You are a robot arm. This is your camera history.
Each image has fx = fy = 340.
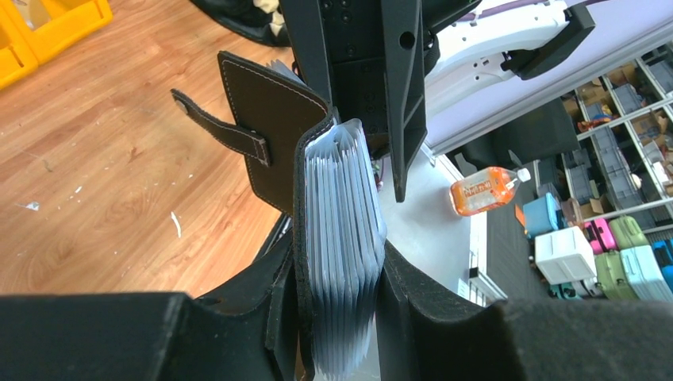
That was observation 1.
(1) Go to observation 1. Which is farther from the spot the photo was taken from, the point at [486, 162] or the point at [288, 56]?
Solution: the point at [486, 162]
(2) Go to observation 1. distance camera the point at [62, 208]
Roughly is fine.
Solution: 35 centimeters
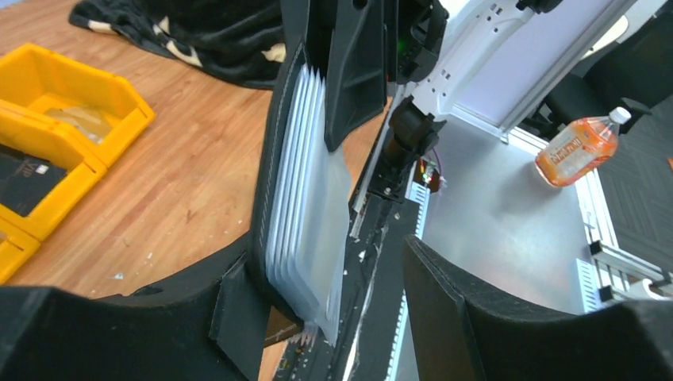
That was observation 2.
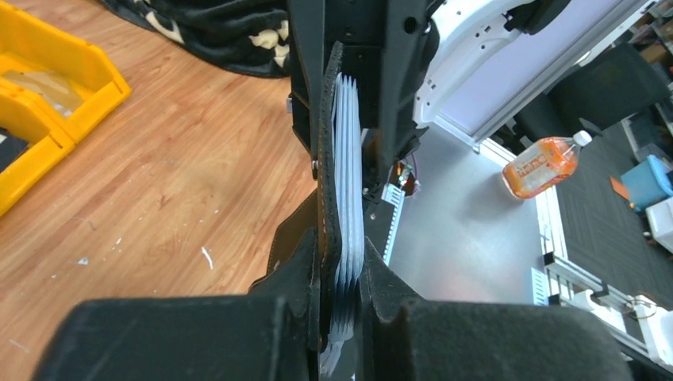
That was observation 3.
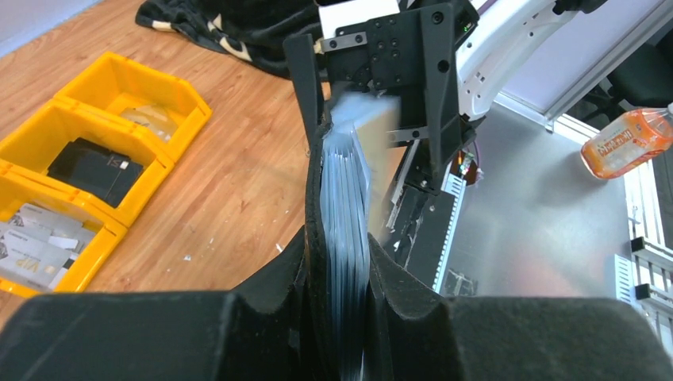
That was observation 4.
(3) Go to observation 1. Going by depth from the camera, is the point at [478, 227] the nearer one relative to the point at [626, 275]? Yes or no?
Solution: yes
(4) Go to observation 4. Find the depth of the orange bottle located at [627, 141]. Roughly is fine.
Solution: 70 centimeters
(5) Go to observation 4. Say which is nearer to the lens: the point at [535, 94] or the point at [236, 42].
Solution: the point at [236, 42]
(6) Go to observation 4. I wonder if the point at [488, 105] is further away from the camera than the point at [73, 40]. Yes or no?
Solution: no
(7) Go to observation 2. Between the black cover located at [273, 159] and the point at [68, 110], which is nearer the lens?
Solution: the black cover located at [273, 159]
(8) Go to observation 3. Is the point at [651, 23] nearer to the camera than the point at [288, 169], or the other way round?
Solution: the point at [288, 169]
